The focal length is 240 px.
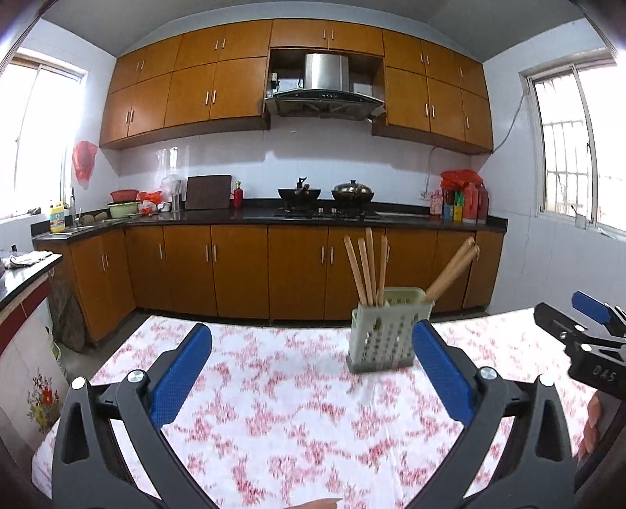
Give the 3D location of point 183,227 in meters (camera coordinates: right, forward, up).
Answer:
(-0.869, 1.460, 0.180)

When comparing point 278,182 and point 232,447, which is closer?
point 232,447

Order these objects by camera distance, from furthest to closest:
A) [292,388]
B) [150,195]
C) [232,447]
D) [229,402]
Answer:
[150,195], [292,388], [229,402], [232,447]

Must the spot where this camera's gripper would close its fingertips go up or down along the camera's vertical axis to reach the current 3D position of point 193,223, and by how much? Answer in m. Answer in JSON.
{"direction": "up", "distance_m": 0.241}

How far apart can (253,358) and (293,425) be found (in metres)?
0.174

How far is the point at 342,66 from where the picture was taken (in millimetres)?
1476

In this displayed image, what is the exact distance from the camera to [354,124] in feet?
6.247

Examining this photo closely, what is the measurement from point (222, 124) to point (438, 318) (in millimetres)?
2354

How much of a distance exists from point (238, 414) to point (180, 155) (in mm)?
2261

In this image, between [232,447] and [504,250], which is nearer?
[232,447]

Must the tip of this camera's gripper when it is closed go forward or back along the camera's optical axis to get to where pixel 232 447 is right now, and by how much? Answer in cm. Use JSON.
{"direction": "forward", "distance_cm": 9.8}

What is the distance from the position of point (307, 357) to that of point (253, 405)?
15.8 centimetres

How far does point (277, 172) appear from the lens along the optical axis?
1.970 meters

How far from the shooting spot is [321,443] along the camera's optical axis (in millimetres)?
251

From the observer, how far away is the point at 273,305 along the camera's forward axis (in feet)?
5.400

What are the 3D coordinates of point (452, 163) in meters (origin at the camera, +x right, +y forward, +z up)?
(1.406, 2.012, 0.918)

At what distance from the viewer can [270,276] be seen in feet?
5.206

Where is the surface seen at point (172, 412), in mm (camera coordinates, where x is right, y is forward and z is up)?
(-54, 67, -61)

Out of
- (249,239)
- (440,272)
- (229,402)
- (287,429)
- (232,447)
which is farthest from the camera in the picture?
(440,272)

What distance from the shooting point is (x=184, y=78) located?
135.2 centimetres

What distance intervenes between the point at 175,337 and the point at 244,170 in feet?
5.816

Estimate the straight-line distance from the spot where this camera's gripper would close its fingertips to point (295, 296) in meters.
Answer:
1.532

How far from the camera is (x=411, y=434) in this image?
0.253 meters

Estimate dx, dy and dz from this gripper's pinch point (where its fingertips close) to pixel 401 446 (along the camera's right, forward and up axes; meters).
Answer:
(0.122, 0.105, -0.227)

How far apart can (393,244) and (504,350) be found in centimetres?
121.1

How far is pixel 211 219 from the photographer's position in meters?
1.491

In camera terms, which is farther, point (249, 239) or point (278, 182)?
point (278, 182)
